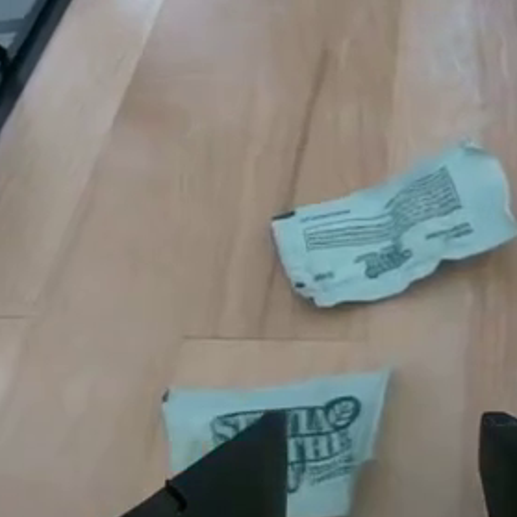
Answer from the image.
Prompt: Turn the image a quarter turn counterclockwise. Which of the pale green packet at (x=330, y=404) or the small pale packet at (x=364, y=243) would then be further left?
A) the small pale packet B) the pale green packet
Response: A

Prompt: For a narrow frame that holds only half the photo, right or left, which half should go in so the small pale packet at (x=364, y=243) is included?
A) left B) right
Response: B

